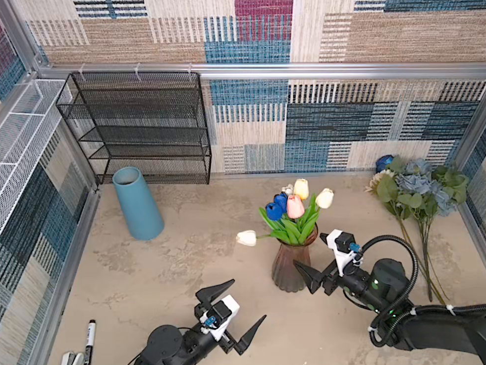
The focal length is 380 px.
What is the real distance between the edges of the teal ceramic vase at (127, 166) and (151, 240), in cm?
23.3
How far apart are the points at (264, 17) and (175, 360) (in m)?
0.766
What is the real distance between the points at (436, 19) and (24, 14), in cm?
96.4
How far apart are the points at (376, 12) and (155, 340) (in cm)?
85.4
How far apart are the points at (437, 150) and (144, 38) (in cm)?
94.7
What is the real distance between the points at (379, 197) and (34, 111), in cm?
96.5
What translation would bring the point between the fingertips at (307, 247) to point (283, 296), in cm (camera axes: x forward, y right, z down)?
11.1, -4.7, 13.6
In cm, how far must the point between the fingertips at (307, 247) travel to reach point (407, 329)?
27.3
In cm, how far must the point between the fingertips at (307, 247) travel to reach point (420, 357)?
36.7
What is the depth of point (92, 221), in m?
1.128
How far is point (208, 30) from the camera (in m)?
0.904
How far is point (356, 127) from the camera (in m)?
1.164
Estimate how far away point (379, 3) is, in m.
0.867
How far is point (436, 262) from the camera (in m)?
1.031
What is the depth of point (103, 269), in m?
1.020
